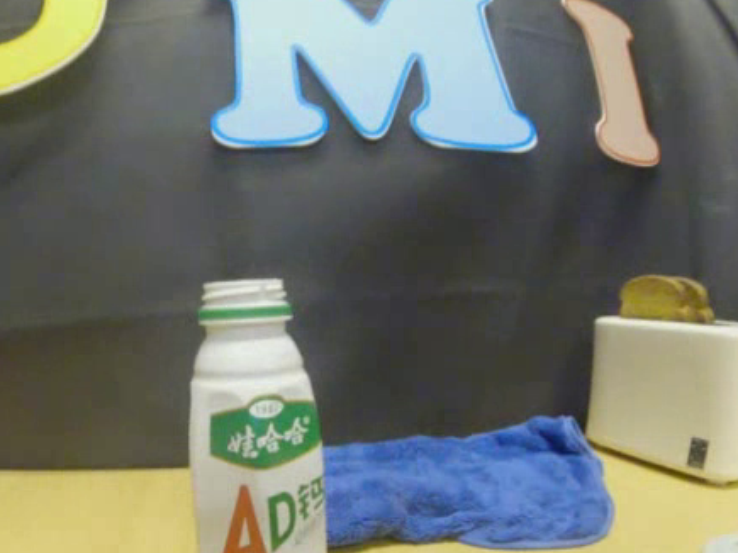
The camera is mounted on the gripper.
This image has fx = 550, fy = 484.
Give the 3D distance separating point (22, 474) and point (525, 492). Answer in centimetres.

About 50.6 centimetres apart.

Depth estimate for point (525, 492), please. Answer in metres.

0.396 metres, roughly.

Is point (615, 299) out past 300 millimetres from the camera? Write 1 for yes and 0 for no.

1

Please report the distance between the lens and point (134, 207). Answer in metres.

0.475 metres from the camera.

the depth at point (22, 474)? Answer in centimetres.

Approximately 44.5 centimetres.

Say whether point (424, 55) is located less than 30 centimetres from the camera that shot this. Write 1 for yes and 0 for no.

0

